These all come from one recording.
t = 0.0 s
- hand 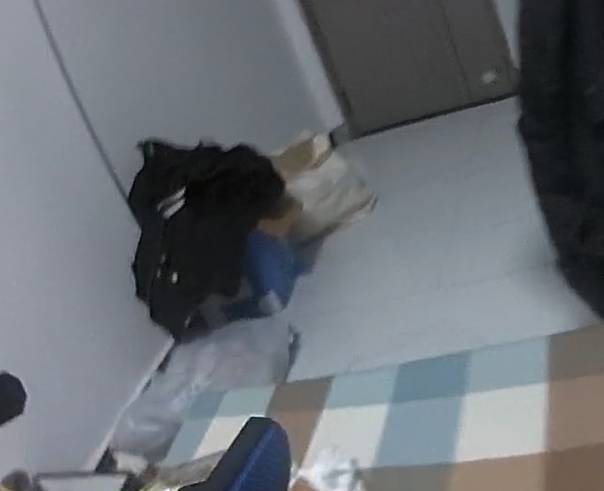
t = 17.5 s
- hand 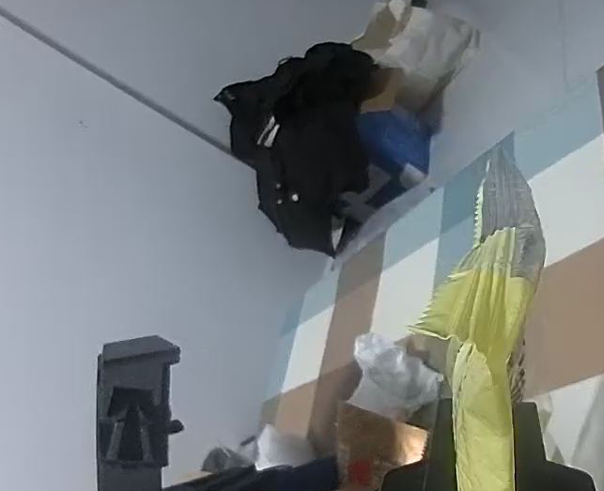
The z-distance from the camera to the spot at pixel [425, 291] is 0.3 metres.
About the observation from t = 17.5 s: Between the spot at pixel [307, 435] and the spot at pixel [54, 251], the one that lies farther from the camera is the spot at pixel [54, 251].
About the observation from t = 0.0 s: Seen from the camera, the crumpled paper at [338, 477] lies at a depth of 0.4 metres.
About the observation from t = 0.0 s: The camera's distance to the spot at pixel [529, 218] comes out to 1.4 metres.
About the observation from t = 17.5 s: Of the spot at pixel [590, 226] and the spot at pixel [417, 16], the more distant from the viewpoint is the spot at pixel [417, 16].
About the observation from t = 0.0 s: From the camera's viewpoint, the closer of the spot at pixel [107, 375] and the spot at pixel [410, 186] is the spot at pixel [107, 375].
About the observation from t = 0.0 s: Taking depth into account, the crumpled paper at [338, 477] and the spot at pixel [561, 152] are 0.4 metres apart.
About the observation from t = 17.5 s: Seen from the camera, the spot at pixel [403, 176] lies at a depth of 1.5 metres.
